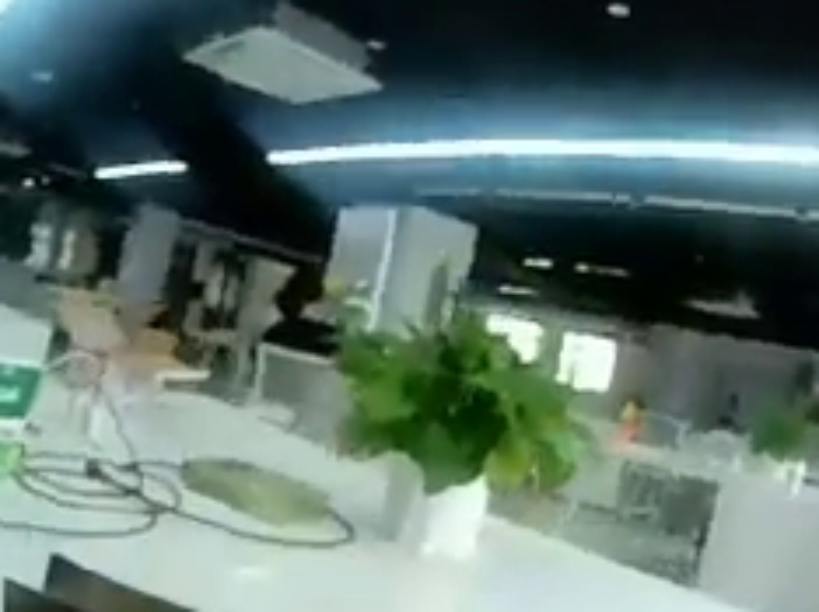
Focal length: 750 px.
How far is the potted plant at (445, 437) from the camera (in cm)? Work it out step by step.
True size ≈ 27.4 cm
Edges: (360, 454), (570, 413)
Size in pixels = √((570 − 360)² + (454 − 413)²) = 214 px
Depth = focal length × true size / size in pixels = 750 × 27.4 / 214 = 96.0 cm
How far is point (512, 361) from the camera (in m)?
0.938
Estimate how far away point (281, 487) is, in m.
1.043
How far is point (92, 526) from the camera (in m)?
0.754
